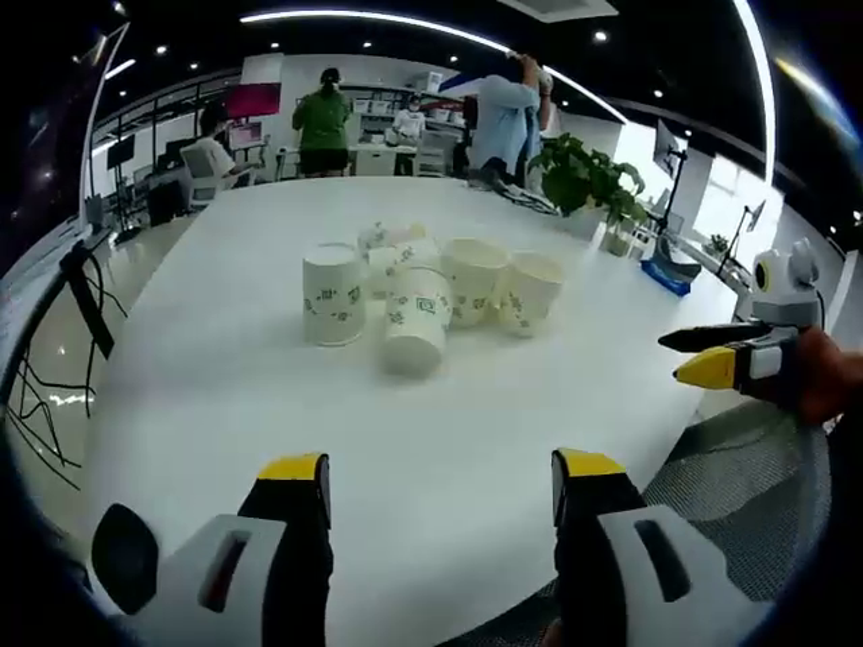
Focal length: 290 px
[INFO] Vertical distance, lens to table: 0.198 m
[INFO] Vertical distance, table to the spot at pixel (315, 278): 0.071 m
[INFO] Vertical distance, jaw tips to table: 0.082 m
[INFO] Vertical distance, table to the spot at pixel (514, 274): 0.073 m
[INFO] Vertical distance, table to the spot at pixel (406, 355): 0.027 m
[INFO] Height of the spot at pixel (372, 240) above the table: 0.036 m
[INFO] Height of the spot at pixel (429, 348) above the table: 0.039 m
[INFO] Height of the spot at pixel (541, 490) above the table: 0.000 m
